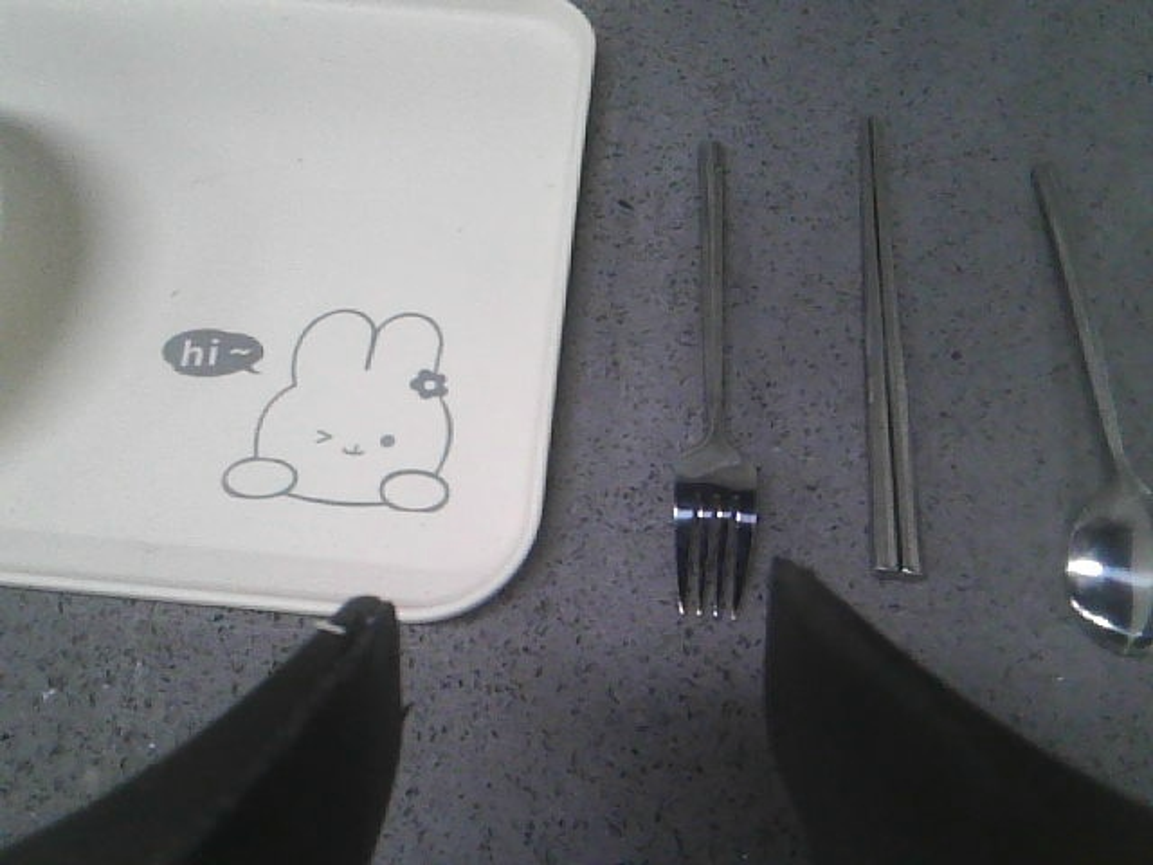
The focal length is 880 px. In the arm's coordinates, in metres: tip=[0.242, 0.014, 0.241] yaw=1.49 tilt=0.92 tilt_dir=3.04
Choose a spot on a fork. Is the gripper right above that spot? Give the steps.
Fork: at (714, 485)
Spot straight below the gripper: (583, 809)
Error right in the image ≈ 0.041 m
Error up in the image ≈ 0.089 m
Image right, in the arm's axes = (cos(yaw), sin(yaw)) = (cos(1.49), sin(1.49)) = (0.081, 0.997)
Image up, in the arm's axes = (-sin(yaw), cos(yaw)) = (-0.997, 0.081)
Move = error right × image right + error up × image up = 0.041 × (0.081, 0.997) + 0.089 × (-0.997, 0.081) = (-0.085, 0.048) m
New position = tip + move = (0.242, 0.014) + (-0.085, 0.048) = (0.157, 0.062) m
Distance to move = √((-0.085)² + 0.048²) = 0.098 m
Lined up (within 0.02 m)? 0.098 ≥ 0.02, so no
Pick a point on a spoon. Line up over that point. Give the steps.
Spoon: at (1110, 539)
Spot straight below the gripper: (583, 809)
Error right in the image ≈ 0.156 m
Error up in the image ≈ 0.072 m
Image right, in the arm's axes = (cos(yaw), sin(yaw)) = (cos(1.49), sin(1.49)) = (0.081, 0.997)
Image up, in the arm's axes = (-sin(yaw), cos(yaw)) = (-0.997, 0.081)
Move = error right × image right + error up × image up = 0.156 × (0.081, 0.997) + 0.072 × (-0.997, 0.081) = (-0.059, 0.161) m
New position = tip + move = (0.242, 0.014) + (-0.059, 0.161) = (0.183, 0.175) m
Distance to move = √((-0.059)² + 0.161²) = 0.171 m
Lined up already (within 0.02 m)? 0.171 ≥ 0.02, so no
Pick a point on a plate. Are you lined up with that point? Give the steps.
Plate: at (285, 229)
Spot straight below the gripper: (583, 809)
Error right in the image ≈ -0.103 m
Error up in the image ≈ 0.188 m
Image right, in the arm's axes = (cos(yaw), sin(yaw)) = (cos(1.49), sin(1.49)) = (0.081, 0.997)
Image up, in the arm's axes = (-sin(yaw), cos(yaw)) = (-0.997, 0.081)
Move = error right × image right + error up × image up = -0.103 × (0.081, 0.997) + 0.188 × (-0.997, 0.081) = (-0.196, -0.087) m
New position = tip + move = (0.242, 0.014) + (-0.196, -0.087) = (0.046, -0.073) m
Distance to move = √((-0.196)² + (-0.087)²) = 0.214 m
Lined up (within 0.02 m)? 0.214 ≥ 0.02, so no
